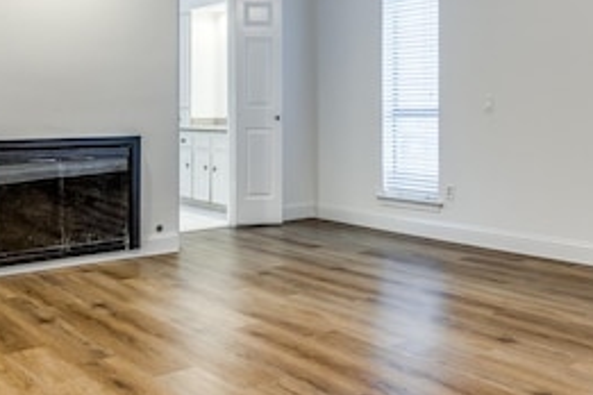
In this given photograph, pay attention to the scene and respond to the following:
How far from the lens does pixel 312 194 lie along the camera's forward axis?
7060mm

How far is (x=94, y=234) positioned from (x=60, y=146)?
680 millimetres

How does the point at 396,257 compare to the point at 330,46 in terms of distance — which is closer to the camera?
the point at 396,257

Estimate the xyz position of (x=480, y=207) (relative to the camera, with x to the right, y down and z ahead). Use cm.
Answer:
(143, 6, 554)

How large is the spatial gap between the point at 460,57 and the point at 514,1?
0.63m

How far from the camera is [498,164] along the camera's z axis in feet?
17.6

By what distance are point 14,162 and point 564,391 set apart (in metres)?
3.49

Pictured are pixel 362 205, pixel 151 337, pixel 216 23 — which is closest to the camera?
pixel 151 337

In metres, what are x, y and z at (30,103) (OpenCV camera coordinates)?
(-1.76, -0.64, 4.67)

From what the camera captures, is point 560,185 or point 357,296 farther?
point 560,185

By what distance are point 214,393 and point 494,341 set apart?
1331 millimetres

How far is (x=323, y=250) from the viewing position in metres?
5.41

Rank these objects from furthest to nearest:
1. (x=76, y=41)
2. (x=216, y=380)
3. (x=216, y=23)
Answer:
(x=216, y=23)
(x=76, y=41)
(x=216, y=380)

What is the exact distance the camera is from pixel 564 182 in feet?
16.4

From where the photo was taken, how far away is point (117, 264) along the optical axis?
16.3 feet

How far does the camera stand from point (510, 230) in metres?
5.34

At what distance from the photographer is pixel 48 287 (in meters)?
4.34

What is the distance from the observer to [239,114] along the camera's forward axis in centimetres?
649

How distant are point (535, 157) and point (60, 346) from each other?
3.50 m

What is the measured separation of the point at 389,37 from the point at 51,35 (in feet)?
9.57

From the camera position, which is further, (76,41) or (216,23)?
(216,23)

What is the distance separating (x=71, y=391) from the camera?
8.89 feet

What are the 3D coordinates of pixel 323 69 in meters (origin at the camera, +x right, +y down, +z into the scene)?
(0.27, -1.28, 6.86)
